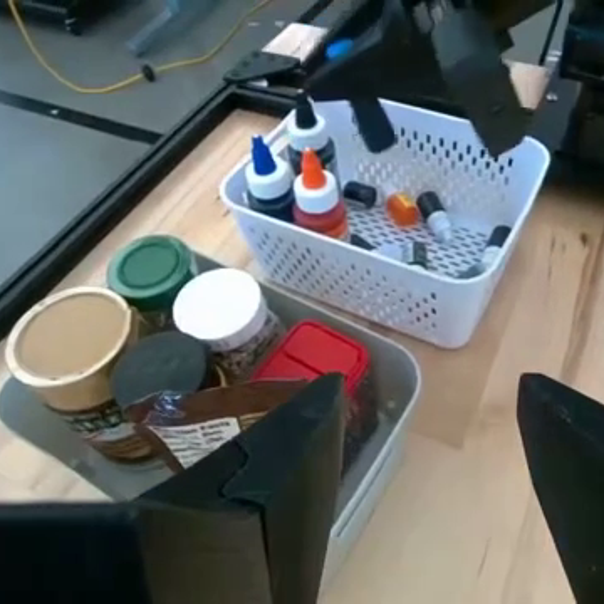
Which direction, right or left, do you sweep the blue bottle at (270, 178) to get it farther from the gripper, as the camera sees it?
left
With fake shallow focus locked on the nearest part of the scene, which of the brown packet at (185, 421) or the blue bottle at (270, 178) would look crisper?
the brown packet
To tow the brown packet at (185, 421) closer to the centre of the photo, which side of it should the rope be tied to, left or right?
right
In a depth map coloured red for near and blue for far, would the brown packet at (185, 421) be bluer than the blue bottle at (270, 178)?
no
